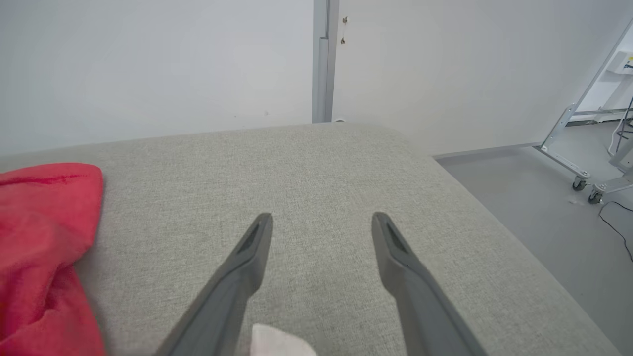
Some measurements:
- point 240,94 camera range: 47.3 centimetres
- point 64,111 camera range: 39.7 centimetres
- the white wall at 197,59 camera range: 41.5 centimetres
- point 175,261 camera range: 18.1 centimetres
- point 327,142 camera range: 33.7 centimetres
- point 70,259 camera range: 16.2 centimetres
